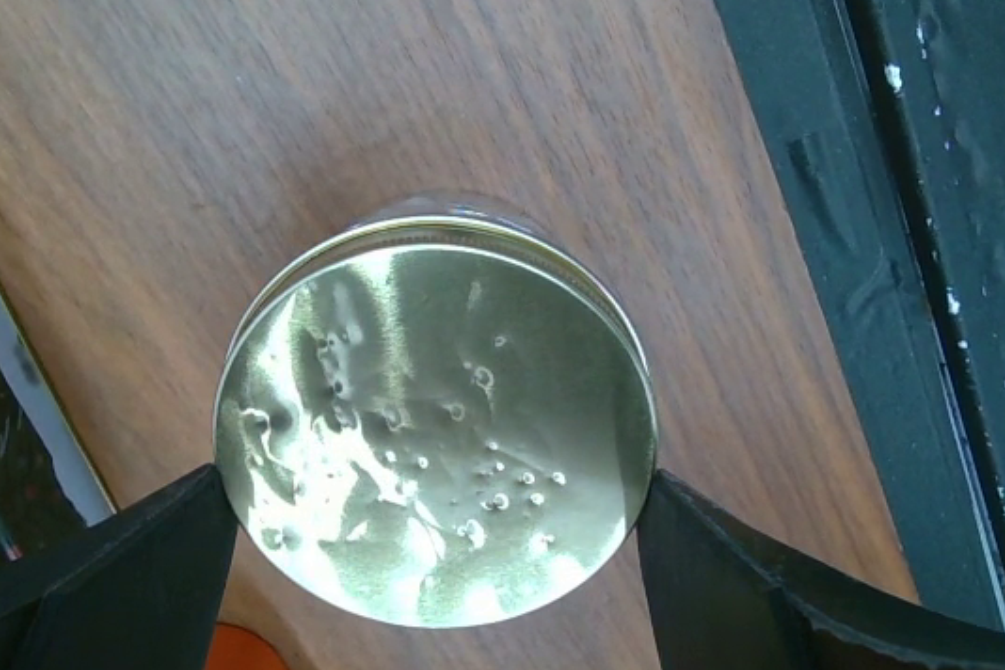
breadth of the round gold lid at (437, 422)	0.074 m.
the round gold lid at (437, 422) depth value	0.121 m.
